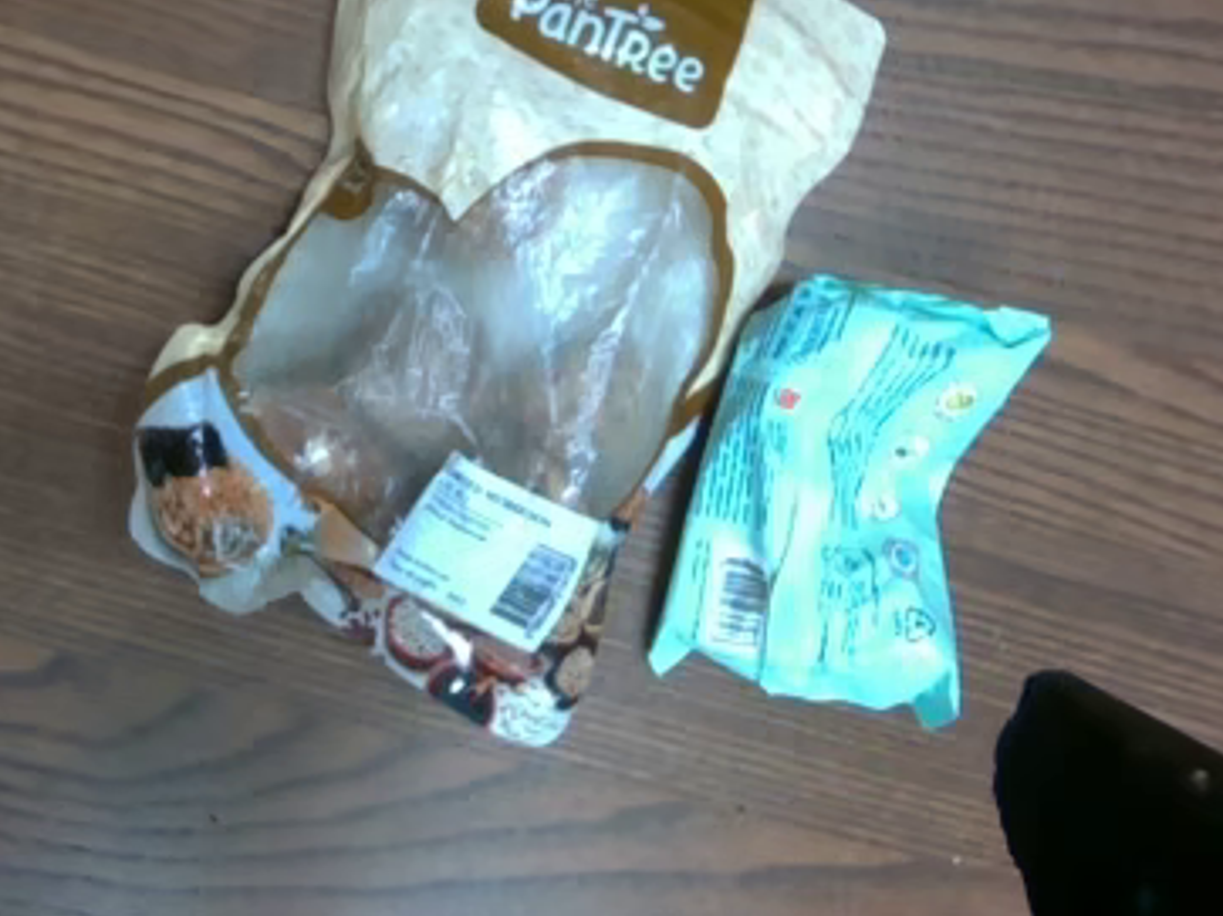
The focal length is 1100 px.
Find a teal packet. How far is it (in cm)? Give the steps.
Position in the image: (842, 498)
Opposite edges: (800, 697), (898, 293)
Size in the image = √((898 - 800)² + (697 - 293)²) = 416 px
Actual size ≈ 11.1 cm
Depth = focal length × actual size / size in the image = 1100 × 11.1 / 416 = 29.4 cm
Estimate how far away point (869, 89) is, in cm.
32.1
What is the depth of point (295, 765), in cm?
30.6
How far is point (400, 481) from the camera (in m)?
0.277
